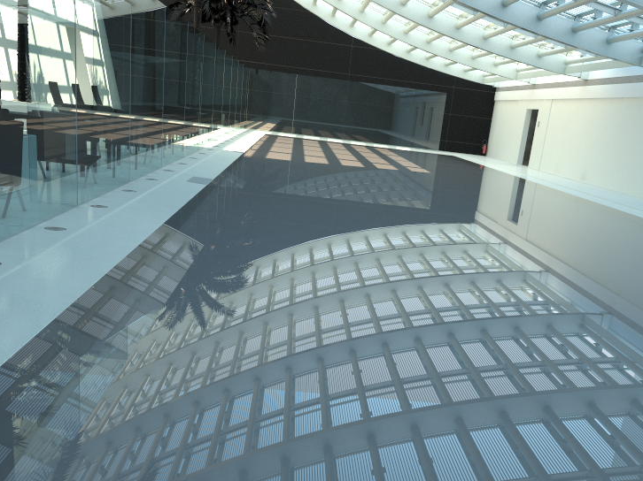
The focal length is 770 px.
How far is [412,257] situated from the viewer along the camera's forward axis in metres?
8.34

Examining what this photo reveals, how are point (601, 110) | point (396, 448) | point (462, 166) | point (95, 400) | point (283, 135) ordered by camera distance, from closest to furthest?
point (396, 448) → point (95, 400) → point (601, 110) → point (462, 166) → point (283, 135)

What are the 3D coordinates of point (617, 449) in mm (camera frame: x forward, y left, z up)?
(3564, -1432, -994)

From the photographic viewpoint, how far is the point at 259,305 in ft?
18.5

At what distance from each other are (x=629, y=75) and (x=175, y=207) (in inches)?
699

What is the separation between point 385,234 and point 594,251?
2.92 m

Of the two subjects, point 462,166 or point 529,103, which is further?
point 529,103

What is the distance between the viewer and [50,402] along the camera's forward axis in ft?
11.4

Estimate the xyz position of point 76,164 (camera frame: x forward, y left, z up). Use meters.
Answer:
(8.92, 2.68, 0.79)

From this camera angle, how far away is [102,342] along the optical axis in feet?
14.5

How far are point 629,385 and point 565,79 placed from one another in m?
26.4

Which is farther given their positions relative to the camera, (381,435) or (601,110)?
(601,110)

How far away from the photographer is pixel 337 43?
39.0 meters

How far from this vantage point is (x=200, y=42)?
19253 millimetres

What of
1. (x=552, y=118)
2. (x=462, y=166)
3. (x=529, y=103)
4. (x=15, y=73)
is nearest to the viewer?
(x=15, y=73)

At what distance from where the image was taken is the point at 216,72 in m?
23.3

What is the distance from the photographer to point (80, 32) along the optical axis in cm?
891

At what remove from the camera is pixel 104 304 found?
5220 millimetres

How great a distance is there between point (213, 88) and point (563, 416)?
20.0 meters

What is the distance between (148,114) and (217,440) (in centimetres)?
1049

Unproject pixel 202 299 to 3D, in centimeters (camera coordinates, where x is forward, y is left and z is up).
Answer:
(563, 86, -43)

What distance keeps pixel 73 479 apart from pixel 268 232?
20.5ft
